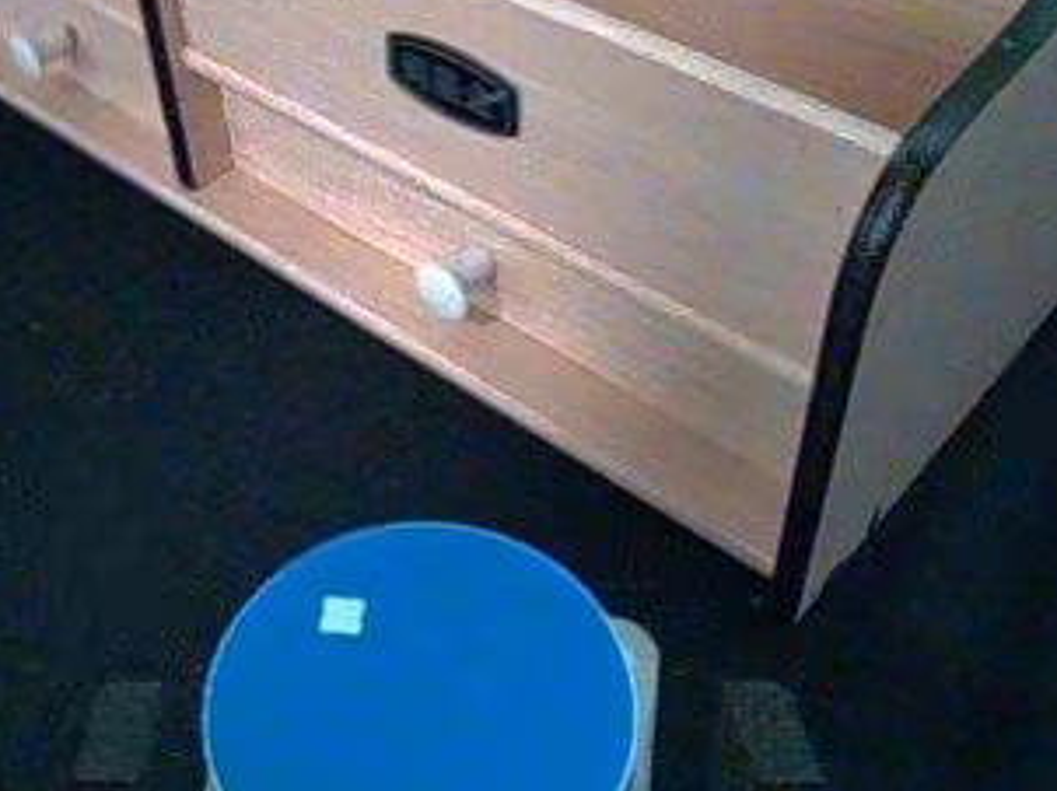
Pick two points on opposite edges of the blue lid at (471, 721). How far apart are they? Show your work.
Actual span ≈ 5.1 cm
Endpoints: (204, 721), (635, 721)
Span in pixels = 635 - 204 = 431 px
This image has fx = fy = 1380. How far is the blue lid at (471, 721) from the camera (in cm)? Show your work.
Depth = focal length * actual span / span in pixels = 1380 * 5.1 / 431 = 16.3 cm
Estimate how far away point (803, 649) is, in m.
0.232
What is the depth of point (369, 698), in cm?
16.6
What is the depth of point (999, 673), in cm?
22.4
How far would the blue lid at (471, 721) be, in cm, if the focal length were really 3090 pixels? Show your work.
Depth = focal length * actual span / span in pixels = 3090 * 5.1 / 431 = 36.6 cm
